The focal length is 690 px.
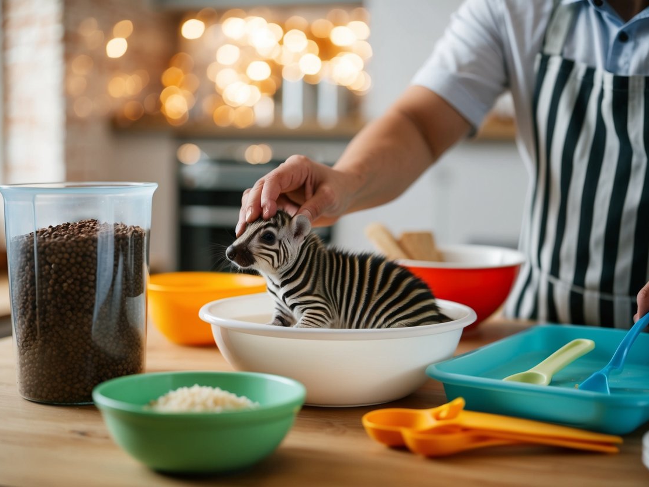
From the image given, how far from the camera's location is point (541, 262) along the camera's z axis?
1.45 m

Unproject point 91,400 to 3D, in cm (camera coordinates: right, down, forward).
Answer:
(-27, 18, 80)

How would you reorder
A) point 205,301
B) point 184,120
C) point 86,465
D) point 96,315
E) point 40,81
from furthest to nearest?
1. point 184,120
2. point 40,81
3. point 205,301
4. point 96,315
5. point 86,465

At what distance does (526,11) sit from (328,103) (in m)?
2.81

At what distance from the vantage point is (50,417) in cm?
74

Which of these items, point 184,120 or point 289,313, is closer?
point 289,313

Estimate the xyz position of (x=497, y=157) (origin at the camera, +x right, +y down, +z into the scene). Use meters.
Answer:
(0.86, -0.43, 3.44)

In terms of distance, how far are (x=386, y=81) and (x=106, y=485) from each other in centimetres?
329

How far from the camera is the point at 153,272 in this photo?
329cm

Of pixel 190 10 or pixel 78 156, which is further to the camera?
pixel 190 10

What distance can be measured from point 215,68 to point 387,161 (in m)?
3.51

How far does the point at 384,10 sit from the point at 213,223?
146cm

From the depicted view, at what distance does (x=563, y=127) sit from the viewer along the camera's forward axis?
1342mm

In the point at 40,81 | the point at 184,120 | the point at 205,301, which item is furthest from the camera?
the point at 184,120

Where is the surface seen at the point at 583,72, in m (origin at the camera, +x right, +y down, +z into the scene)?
(0.49, -0.32, 1.30)

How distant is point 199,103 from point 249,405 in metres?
4.10

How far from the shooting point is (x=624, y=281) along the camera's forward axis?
4.30 feet

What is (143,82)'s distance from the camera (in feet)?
13.8

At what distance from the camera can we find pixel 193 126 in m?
3.71

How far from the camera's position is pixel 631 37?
1.25m

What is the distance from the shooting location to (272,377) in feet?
2.25

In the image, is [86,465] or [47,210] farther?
[47,210]

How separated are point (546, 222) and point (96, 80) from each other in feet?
9.54
